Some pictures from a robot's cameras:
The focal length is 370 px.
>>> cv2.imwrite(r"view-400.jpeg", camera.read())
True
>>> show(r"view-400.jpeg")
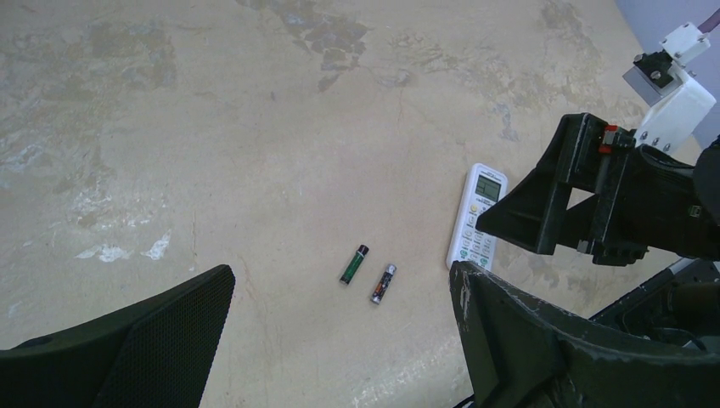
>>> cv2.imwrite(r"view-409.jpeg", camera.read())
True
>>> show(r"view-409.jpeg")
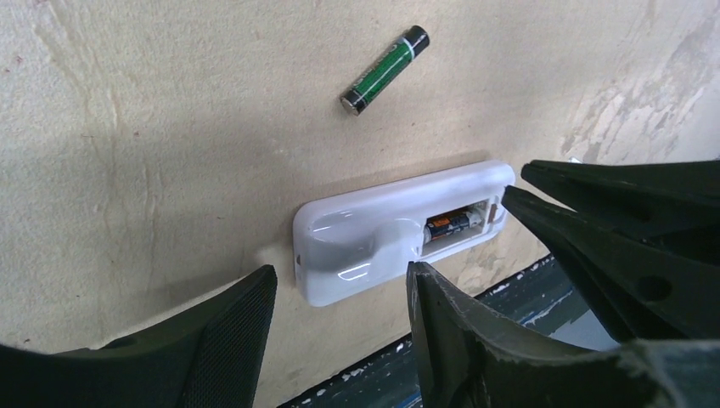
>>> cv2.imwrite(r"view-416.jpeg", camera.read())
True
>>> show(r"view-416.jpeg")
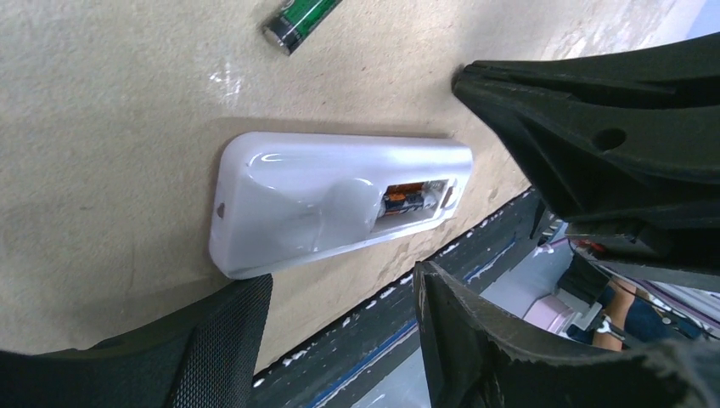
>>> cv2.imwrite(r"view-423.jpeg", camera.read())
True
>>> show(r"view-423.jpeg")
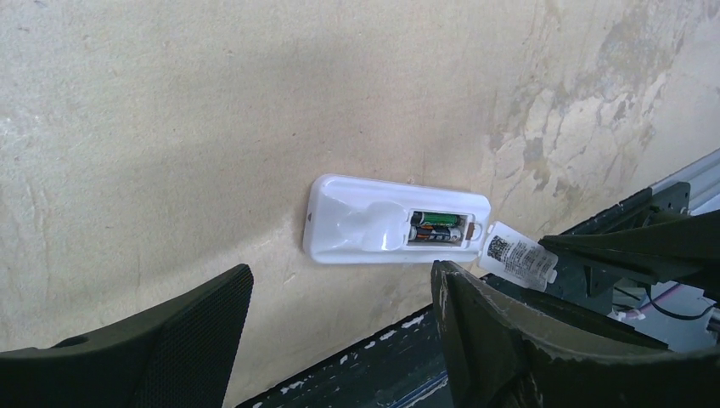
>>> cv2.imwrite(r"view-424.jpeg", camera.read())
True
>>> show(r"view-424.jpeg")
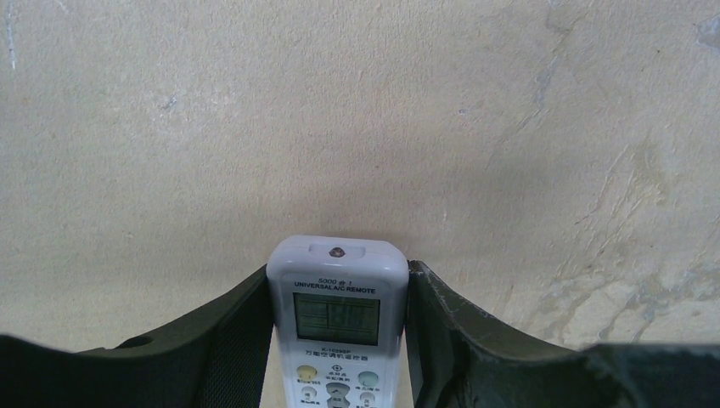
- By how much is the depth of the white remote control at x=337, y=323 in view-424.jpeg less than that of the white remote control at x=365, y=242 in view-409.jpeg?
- 26 mm
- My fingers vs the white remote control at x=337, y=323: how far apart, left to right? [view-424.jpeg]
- left: 2 mm
